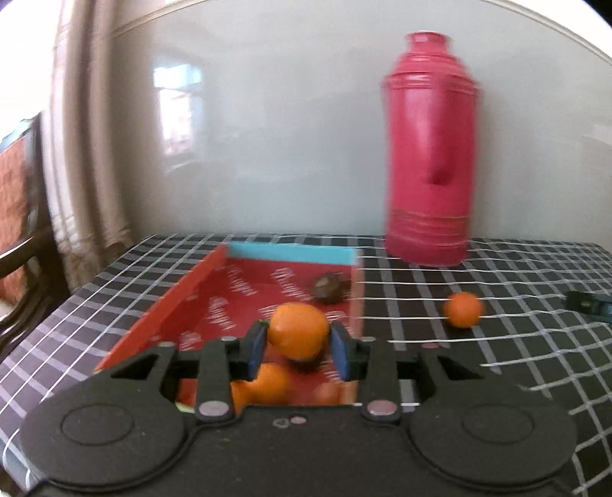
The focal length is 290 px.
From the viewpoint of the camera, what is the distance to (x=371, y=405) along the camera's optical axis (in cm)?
6.0

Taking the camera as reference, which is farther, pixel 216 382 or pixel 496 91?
pixel 496 91

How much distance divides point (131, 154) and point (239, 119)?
0.28 metres

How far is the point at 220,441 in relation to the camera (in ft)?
0.16

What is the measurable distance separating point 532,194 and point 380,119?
1.226 feet

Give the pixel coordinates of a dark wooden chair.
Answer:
(23, 237)

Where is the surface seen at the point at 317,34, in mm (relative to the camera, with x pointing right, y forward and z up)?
(32, 412, 418)

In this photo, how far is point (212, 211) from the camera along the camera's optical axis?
58.2 centimetres

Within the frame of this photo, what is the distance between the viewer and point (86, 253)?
48.6 centimetres

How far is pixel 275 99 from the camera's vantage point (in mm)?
476

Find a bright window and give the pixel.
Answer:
[178, 103]

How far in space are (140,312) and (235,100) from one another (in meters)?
0.42

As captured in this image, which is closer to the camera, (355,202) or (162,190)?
(355,202)

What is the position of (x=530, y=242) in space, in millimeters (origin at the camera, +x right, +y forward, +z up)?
(490, 461, 35)

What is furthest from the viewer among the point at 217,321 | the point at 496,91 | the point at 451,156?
the point at 496,91

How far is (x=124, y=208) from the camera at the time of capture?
1.993 ft

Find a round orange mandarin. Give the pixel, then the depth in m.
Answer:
(299, 337), 0.141 m

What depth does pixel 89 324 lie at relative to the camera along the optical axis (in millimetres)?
283

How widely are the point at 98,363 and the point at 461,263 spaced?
0.51m

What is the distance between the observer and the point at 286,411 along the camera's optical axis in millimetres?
60
